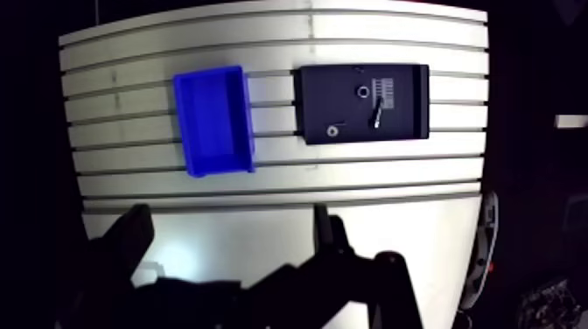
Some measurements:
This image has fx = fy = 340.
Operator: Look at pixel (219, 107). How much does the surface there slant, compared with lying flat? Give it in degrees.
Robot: 1 degree
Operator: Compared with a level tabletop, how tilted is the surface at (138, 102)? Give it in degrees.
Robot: 0 degrees
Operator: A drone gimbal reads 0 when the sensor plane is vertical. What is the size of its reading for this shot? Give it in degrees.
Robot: 75 degrees
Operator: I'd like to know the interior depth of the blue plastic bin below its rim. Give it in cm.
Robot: 7.1 centimetres
